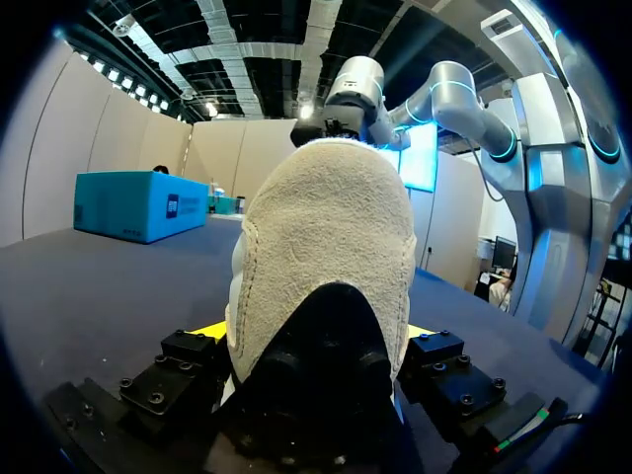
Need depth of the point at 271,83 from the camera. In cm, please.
Measured from the camera, the point at 271,83 is 346.4 centimetres away.
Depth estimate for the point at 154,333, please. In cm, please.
Along the camera's viewing axis, the point at 154,333 is 11.2 centimetres out.
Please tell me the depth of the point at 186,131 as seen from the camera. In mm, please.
The distance between the lens and the point at 186,131 is 2186 millimetres.
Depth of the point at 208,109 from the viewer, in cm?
Along the camera's viewing axis, the point at 208,109 is 409.3 centimetres out.
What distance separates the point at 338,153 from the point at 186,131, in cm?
Taking depth into account, the point at 338,153 and the point at 186,131 are 313.1 centimetres apart.
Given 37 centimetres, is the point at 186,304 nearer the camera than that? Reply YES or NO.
YES
